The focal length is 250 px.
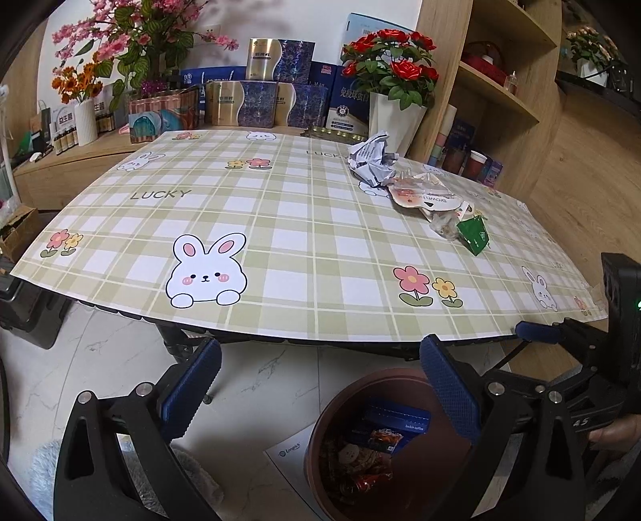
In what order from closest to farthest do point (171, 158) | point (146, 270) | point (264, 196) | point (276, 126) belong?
point (146, 270) < point (264, 196) < point (171, 158) < point (276, 126)

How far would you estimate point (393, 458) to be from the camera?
1.237 ft

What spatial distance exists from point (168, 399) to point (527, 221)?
2.814 ft

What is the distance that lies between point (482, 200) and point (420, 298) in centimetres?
49.3

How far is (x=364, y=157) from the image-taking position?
1.306ft

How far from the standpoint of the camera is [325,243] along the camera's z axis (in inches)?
10.10

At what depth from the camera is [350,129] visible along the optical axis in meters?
0.821

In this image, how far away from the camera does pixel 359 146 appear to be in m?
0.407

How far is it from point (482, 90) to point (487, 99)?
171 millimetres

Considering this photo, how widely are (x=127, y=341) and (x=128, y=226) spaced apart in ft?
1.869

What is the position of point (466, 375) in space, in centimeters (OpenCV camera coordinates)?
(5.4, 3.9, 7.1)

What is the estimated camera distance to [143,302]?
0.161 meters

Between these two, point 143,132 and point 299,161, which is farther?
point 143,132

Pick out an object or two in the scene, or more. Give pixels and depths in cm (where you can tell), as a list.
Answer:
- clear wrapper (443,225)
- table (281,225): 26.6 cm
- green packet (475,237): 30.3 cm
- crumpled paper ball (371,160): 39.7 cm

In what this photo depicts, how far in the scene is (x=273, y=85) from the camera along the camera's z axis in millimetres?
619

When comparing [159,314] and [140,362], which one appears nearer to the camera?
[159,314]

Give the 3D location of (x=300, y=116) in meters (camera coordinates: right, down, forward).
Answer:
(-0.063, -0.522, 0.744)

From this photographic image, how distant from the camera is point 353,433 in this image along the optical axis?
394mm
